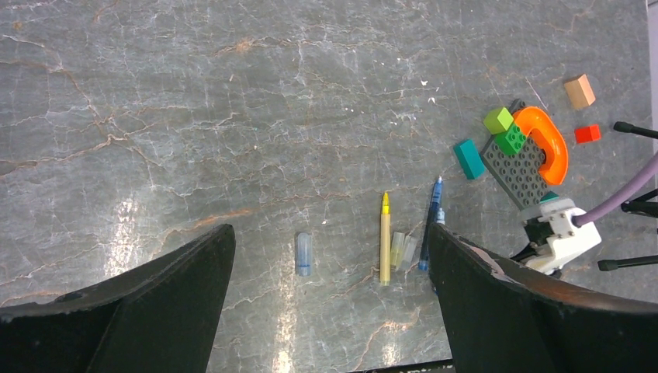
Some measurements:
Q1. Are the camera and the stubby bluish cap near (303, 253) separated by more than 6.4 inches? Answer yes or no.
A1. yes

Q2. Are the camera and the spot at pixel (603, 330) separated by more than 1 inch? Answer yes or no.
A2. yes

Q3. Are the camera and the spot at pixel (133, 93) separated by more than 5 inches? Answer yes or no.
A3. yes

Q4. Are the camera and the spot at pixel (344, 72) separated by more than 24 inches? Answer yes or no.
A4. no

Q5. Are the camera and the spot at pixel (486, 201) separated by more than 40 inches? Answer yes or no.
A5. no

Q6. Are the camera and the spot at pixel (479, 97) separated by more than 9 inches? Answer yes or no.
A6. yes

